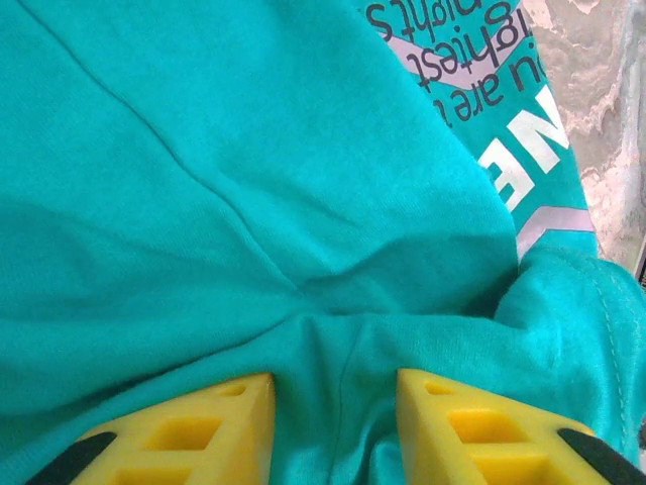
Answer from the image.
1. So which is further, the inside-out t-shirt seen at x=252, y=182 or the spot at pixel x=474, y=121?
(a) the spot at pixel x=474, y=121 (b) the inside-out t-shirt seen at x=252, y=182
(a) the spot at pixel x=474, y=121
2. Please report the distance between the lens and the spot at pixel x=197, y=330.
(a) 16.8 cm (b) 8.1 cm (c) 3.9 cm
(b) 8.1 cm
3. How far from the camera would you say the spot at pixel x=179, y=45 is?
(a) 5.0 cm (b) 8.7 cm
(b) 8.7 cm
4. Measure the straight-line distance from the inside-out t-shirt seen at x=252, y=182 to the spot at pixel x=12, y=290.
(a) 4.8 cm (b) 2.3 cm
(a) 4.8 cm
5. Length of the straight line joining the spot at pixel x=179, y=45 and the spot at pixel x=478, y=432?
(a) 17.1 cm (b) 10.0 cm
(b) 10.0 cm
6. How far away does the spot at pixel x=242, y=237 sit from the point where this was shot?
(a) 8.4 cm (b) 2.2 cm (c) 4.3 cm (d) 16.5 cm
(a) 8.4 cm
